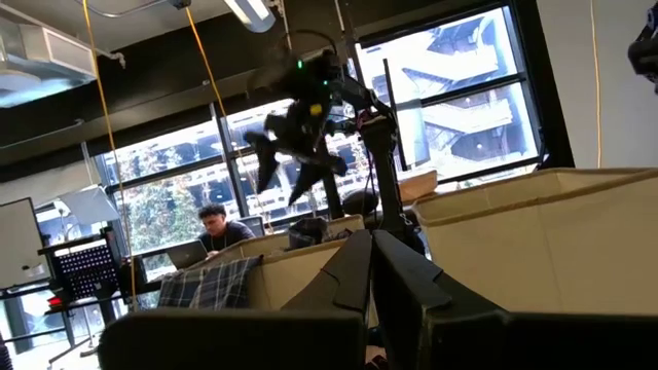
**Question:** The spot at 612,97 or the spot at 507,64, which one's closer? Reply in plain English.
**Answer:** It looks like the spot at 612,97 is nearer.

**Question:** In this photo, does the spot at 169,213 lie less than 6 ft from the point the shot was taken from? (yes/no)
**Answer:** No.

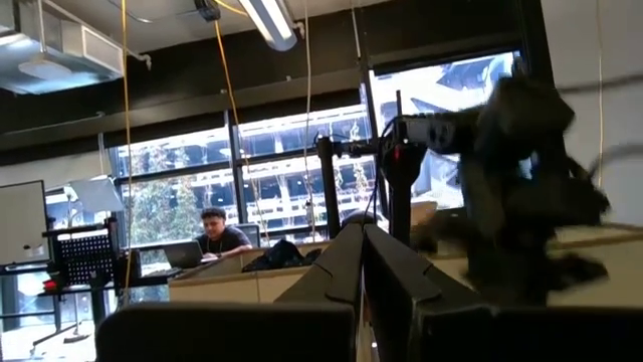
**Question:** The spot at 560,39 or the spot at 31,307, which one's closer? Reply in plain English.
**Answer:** It looks like the spot at 560,39 is nearer.

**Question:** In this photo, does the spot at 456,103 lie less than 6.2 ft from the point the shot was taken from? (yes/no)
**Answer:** No.

